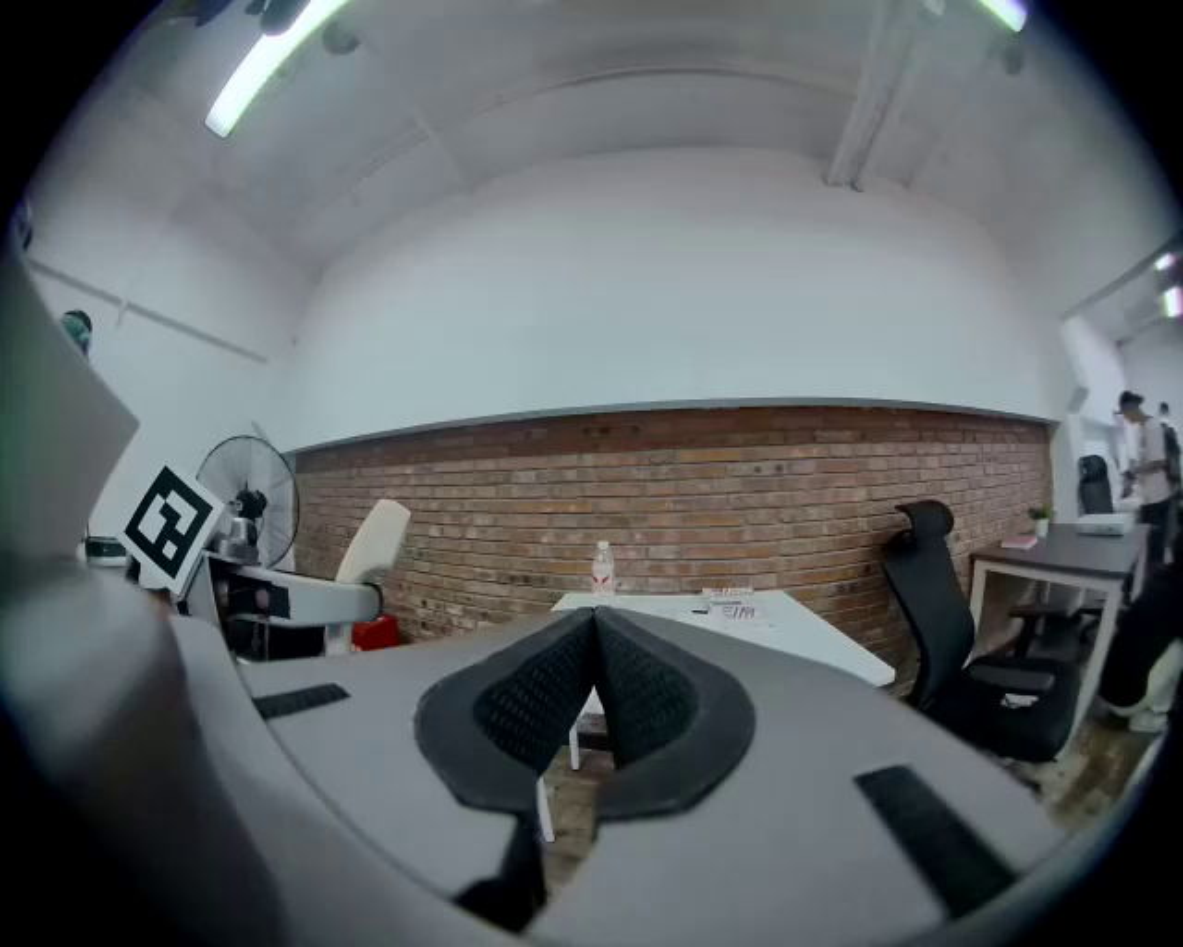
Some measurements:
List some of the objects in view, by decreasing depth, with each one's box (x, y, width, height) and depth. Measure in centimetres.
- clear plastic bottle: [592, 540, 24, 57]; 80.1 cm
- white chair: [325, 499, 85, 156]; 17.9 cm

